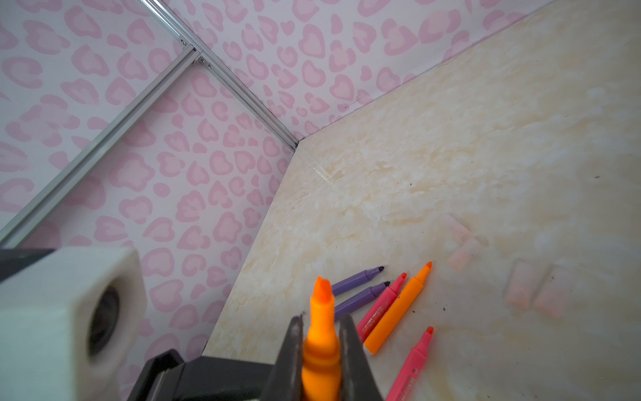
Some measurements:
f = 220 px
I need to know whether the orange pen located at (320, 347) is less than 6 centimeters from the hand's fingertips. Yes.
